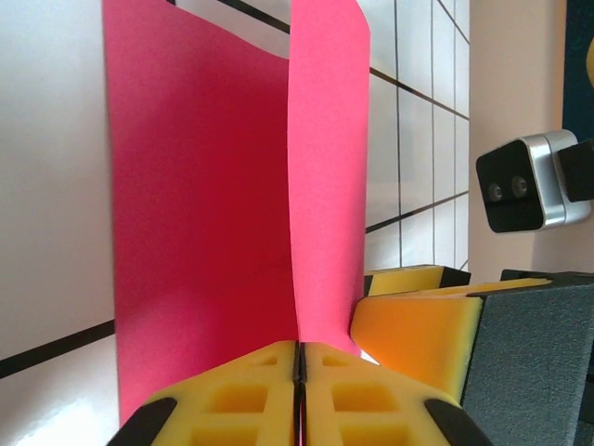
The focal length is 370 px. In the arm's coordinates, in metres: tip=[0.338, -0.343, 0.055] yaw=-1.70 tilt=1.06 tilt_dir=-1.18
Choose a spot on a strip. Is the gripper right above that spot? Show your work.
Strip: pixel (58, 347)
Where the gripper would land: (184, 330)
Offset right in the image ≈ -0.037 m
Offset up in the image ≈ 0.005 m (measured in the arm's xy plane; from this camera angle, the point appears below the landing spot)
Image right, in the arm's axes = (cos(yaw), sin(yaw)) = (cos(-1.70), sin(-1.70)) = (-0.129, -0.992)
Image up, in the arm's axes = (-sin(yaw), cos(yaw)) = (0.992, -0.129)
Move = offset right × image right + offset up × image up = -0.037 × (-0.129, -0.992) + 0.005 × (0.992, -0.129) = (0.010, 0.036) m
Target = tip + move = (0.338, -0.343) + (0.010, 0.036) = (0.348, -0.307) m
Distance to move = √(0.010² + 0.036²) = 0.037 m
Lined up (within 0.02 m)? 0.037 ≥ 0.02, so no
